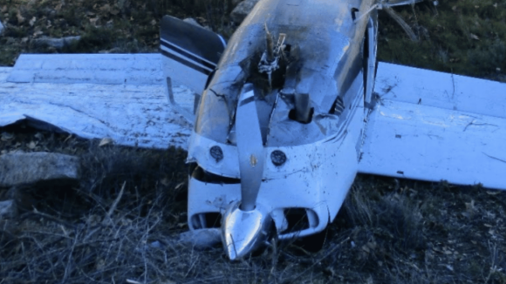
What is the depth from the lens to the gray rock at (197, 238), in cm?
426.6
